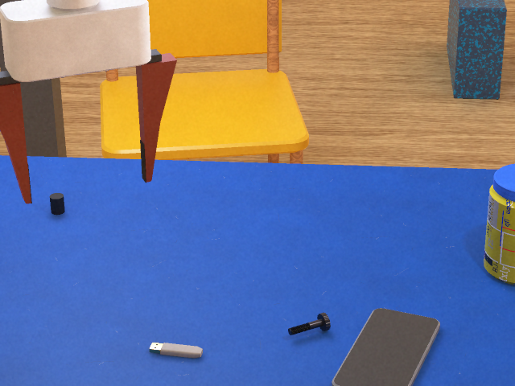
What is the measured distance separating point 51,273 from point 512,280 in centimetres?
51.9

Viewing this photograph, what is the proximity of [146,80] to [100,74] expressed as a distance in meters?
3.30

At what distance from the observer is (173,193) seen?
1.63 meters

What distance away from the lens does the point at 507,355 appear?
51.18 inches

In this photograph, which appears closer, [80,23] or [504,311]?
[80,23]

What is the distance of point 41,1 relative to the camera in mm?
967

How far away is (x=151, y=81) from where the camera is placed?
1.00 metres

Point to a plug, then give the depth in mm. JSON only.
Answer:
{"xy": [176, 350], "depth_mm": 1302}

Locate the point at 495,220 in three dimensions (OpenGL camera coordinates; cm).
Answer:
(26.1, -3.0, -140.1)

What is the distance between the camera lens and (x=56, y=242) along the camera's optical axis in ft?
4.98

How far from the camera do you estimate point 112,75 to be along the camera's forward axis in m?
2.98

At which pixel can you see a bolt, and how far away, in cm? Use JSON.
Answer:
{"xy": [312, 325], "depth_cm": 133.2}

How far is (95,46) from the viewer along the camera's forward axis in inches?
37.63

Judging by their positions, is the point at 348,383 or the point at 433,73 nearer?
the point at 348,383

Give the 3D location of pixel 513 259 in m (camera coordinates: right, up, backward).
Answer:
(0.281, -0.073, -1.402)

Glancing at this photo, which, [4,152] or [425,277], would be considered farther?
[4,152]

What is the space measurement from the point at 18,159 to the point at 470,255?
66.2 cm

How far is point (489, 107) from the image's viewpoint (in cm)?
398.3

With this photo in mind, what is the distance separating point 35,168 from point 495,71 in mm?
2542
